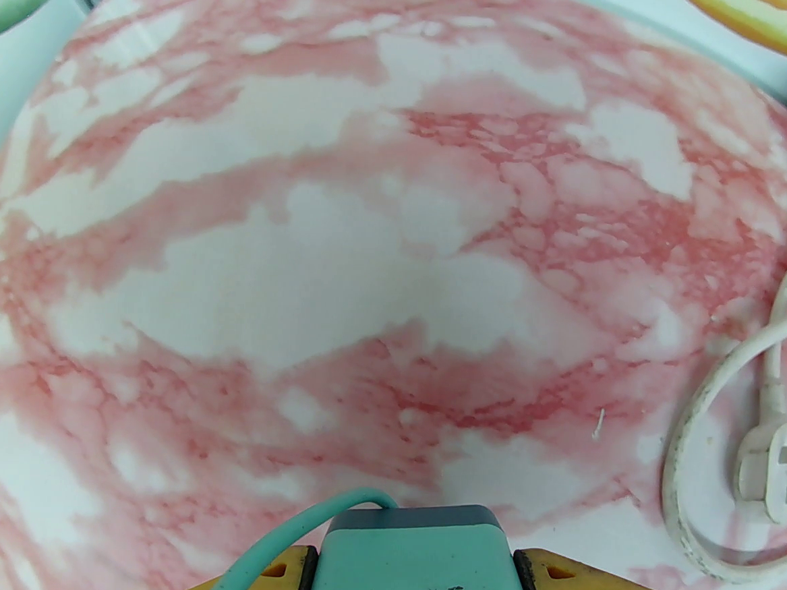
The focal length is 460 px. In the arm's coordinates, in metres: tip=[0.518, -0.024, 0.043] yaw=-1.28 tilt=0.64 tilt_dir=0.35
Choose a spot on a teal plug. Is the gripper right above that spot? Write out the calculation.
Teal plug: at (412, 588)
Where the gripper would land: (392, 557)
Offset right in the image ≈ 0.004 m
Offset up in the image ≈ 0.001 m
Image right, in the arm's axes = (cos(yaw), sin(yaw)) = (cos(-1.28), sin(-1.28)) = (0.287, -0.958)
Image up, in the arm's axes = (-sin(yaw), cos(yaw)) = (0.958, 0.287)
Move = offset right · image right + offset up · image up = 0.004 · (0.287, -0.958) + 0.001 · (0.958, 0.287) = (0.002, -0.004) m
Target = tip + move = (0.518, -0.024) + (0.002, -0.004) = (0.520, -0.028) m
Distance to move = √(0.002² + (-0.004)²) = 0.004 m
Lined up (within 0.02 m)? 0.004 < 0.02, so yes
